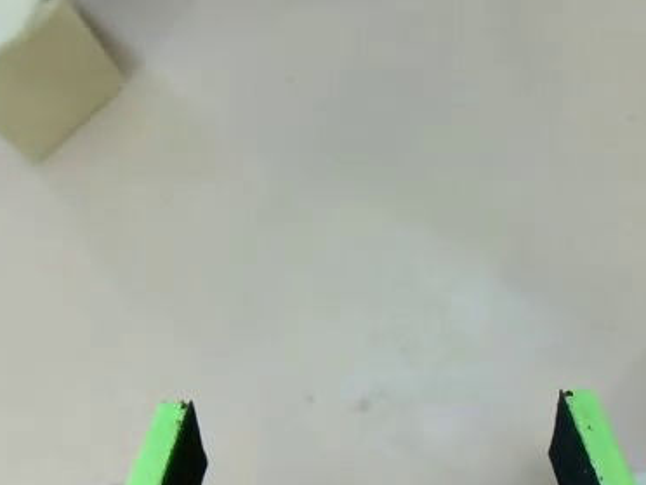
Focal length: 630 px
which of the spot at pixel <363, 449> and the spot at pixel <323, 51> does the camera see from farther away spot at pixel <323, 51>
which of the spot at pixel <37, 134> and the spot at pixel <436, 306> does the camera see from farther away spot at pixel <37, 134>
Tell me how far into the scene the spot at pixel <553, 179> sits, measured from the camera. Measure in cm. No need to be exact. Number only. 31
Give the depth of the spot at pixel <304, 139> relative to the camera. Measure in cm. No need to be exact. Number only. 35
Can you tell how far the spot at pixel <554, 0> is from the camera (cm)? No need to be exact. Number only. 35
